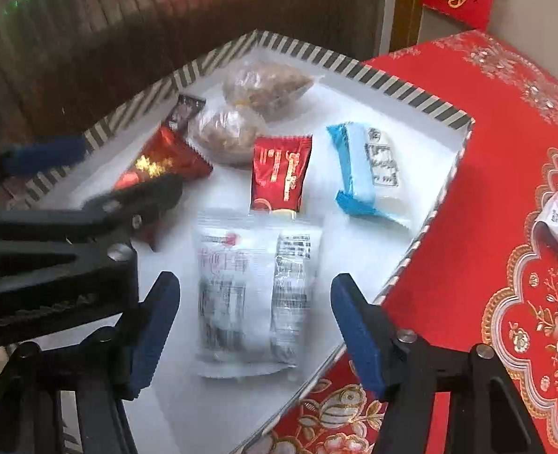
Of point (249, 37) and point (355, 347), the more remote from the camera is point (249, 37).
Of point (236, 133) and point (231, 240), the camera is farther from point (236, 133).
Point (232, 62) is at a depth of 24.6 centimetres.
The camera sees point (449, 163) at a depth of 18.8 centimetres.
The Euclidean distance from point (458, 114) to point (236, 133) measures 16.2 centimetres.
